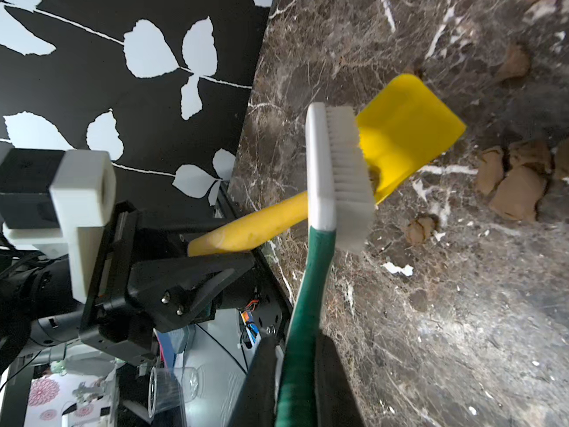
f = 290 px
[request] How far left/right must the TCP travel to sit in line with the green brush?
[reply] right by 0.020 metres
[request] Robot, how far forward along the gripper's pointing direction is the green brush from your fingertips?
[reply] about 0.043 metres
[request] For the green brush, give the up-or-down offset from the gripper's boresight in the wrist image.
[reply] up by 0.025 metres
